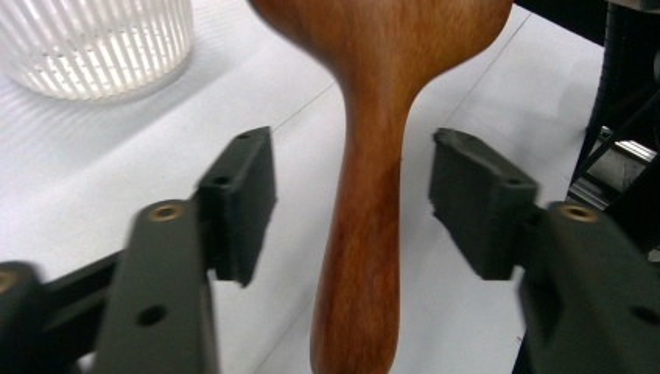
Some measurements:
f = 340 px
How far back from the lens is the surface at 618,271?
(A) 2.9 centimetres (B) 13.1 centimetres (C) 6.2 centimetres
(C)

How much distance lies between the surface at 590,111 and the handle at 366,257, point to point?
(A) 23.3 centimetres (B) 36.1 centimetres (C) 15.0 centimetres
(B)

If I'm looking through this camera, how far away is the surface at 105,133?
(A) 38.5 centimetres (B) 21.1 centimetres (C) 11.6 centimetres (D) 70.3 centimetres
(B)

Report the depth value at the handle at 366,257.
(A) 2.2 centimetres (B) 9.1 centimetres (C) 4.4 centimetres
(B)

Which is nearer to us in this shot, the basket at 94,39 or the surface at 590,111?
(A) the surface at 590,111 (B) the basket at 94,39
(B)

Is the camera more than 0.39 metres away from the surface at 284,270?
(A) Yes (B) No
(B)

